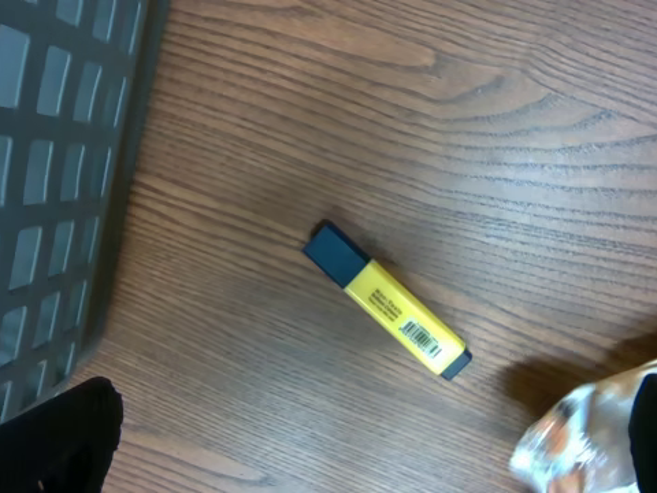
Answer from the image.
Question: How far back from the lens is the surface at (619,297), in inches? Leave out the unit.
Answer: 9.7

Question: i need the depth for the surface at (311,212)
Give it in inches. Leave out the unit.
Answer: 10.5

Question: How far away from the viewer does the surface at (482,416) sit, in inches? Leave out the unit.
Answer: 10.5

